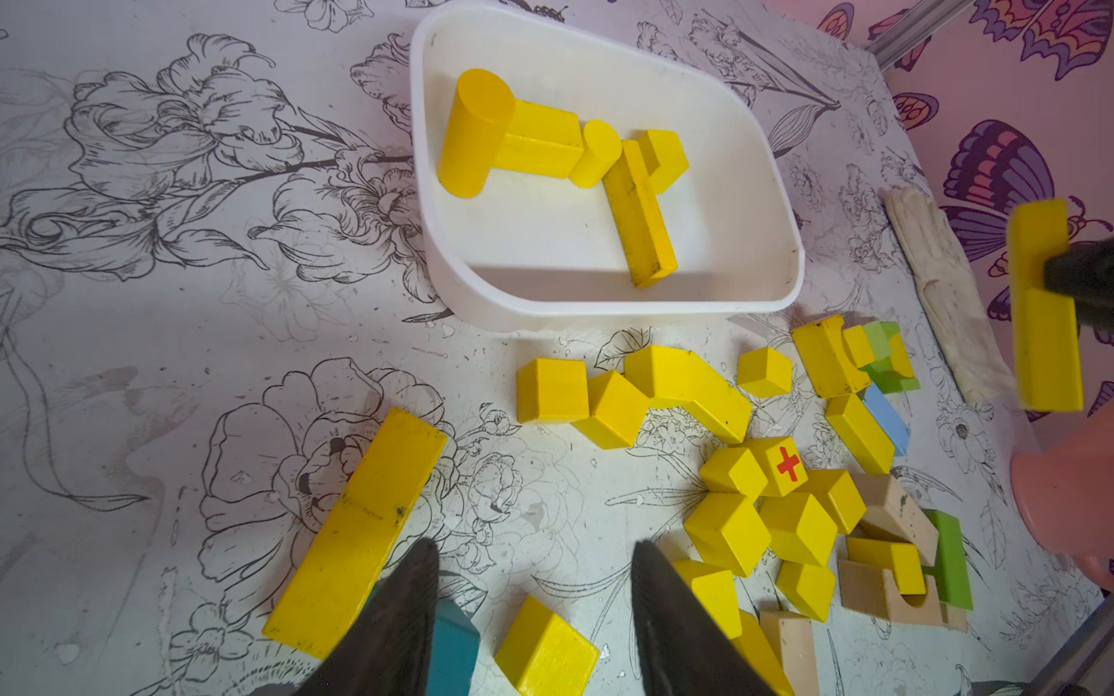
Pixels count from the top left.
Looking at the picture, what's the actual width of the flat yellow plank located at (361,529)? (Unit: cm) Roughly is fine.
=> I'd put it at 3 cm.
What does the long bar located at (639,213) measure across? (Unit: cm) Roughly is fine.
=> 3 cm or so.
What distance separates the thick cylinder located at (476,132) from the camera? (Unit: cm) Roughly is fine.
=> The depth is 20 cm.
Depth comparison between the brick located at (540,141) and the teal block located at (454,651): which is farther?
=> I'd go with the brick.
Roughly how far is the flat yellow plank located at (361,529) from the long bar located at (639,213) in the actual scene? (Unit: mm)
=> 233 mm or so.
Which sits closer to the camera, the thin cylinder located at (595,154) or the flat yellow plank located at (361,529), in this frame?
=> Should be the flat yellow plank.
